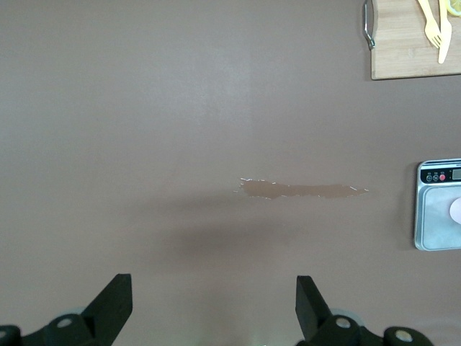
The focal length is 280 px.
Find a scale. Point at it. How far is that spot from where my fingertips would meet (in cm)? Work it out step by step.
Where the fingertips would meet: pixel (215, 281), depth: about 16.4 cm
Scale: pixel (437, 221), depth: about 59.6 cm
Ahead = object depth - fingertip depth = 59.6 - 16.4 = 43.2 cm
Right of the fingertips: about 45.2 cm
Down from the fingertips: about 3.6 cm
Total distance = sqrt(ahead^2 + right^2 + down^2) = sqrt(43.2^2 + 45.2^2 + 3.6^2) = 62.6 cm
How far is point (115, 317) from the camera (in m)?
0.130
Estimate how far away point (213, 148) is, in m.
0.584
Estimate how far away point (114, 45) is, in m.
0.544
